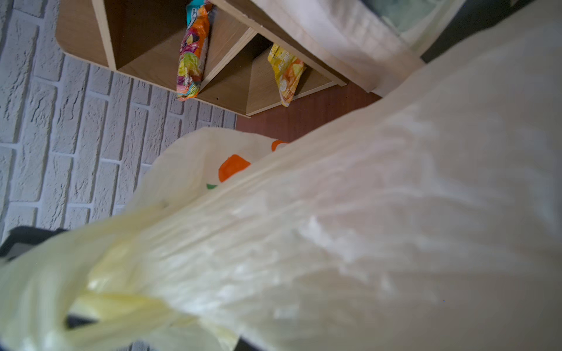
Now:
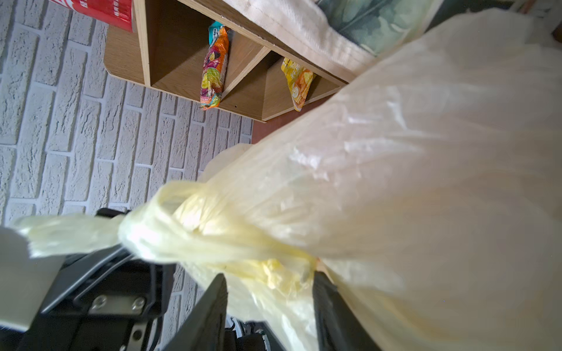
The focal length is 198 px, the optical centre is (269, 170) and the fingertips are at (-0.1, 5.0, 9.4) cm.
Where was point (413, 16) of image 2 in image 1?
out of view
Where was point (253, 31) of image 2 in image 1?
[238, 7]
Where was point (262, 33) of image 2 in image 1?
[248, 10]
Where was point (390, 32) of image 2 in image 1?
[420, 3]
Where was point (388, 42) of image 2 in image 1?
[415, 16]
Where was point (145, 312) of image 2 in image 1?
out of view
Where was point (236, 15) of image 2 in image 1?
out of view
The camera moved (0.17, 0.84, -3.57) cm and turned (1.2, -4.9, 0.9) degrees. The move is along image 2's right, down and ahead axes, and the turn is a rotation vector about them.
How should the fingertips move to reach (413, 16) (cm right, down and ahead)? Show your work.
In image 1: out of view, so can't triangulate
Depth by eye ≈ 12.1 cm
Right of the camera ≈ 8.8 cm
Down from the camera ≈ -8.9 cm
Offset = (right, down, depth) − fingertips = (8.8, -8.9, 12.1) − (-0.1, 5.0, 9.4) = (8.9, -13.9, 2.7) cm
If I closed now, would that point be between the fingertips? no
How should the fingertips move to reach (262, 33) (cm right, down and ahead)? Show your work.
In image 1: (248, 10)
Lens distortion: small
Without the rotation = (248, 10) rotated by (-1.2, 4.9, -0.9) degrees = (263, 18)
Parallax in y = 18 − 33 = -15 px
Pixels from centre = 18 − 170 = -152 px
Depth = (focal length × move down − pixels from centre × move ahead) / parallax = (198 × 0.84 − (-152) × (-3.57)) / (-15) = (166.32 − 542.64) / (-15) = -376.32 / (-15) = 25.1 cm
Right of the camera ≈ -0.9 cm
Down from the camera ≈ -16.4 cm
Offset = (right, down, depth) − fingertips = (-0.9, -16.4, 25.1) − (-0.1, 5.0, 9.4) = (-0.8, -21.4, 15.7) cm
If I closed now, would that point be between the fingertips? no
